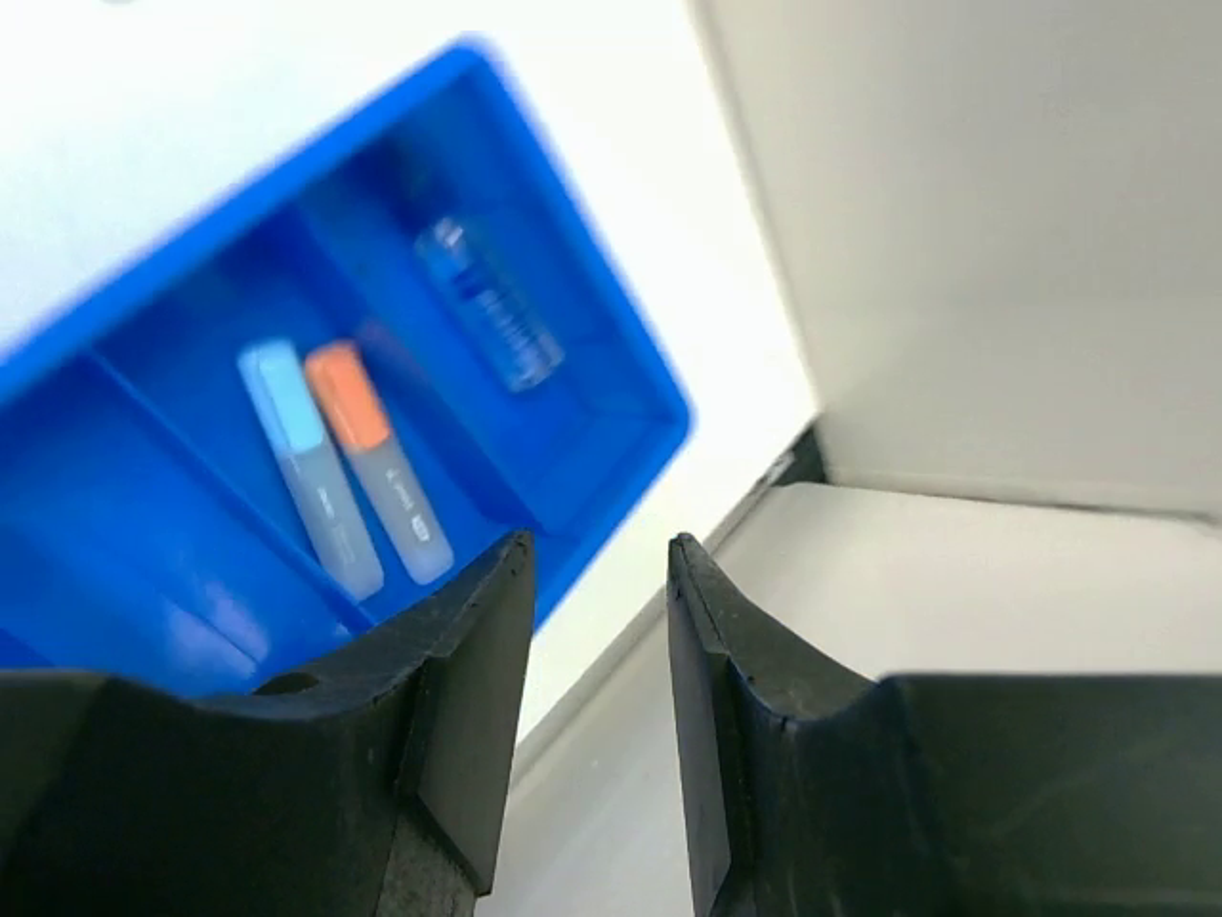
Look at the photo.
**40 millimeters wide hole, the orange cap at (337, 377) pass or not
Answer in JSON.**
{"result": true}

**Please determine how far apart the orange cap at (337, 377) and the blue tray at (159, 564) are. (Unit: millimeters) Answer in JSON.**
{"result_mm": 100}

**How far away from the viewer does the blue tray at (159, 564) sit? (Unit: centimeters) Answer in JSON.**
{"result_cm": 29.2}

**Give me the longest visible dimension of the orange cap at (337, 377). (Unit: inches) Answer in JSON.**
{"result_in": 1.8}

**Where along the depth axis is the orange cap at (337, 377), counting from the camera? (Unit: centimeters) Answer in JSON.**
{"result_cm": 31.3}

